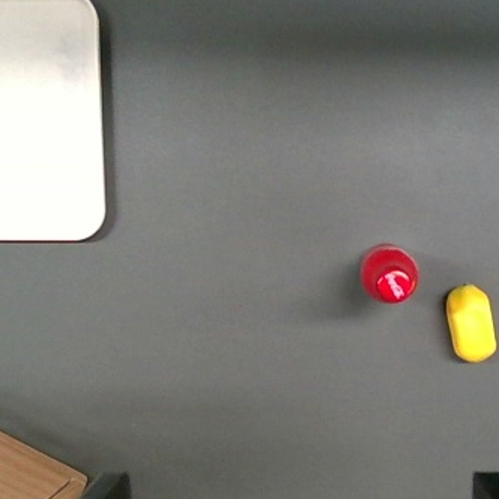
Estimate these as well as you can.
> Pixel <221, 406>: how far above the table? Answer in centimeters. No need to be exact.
It's 0 centimeters up.
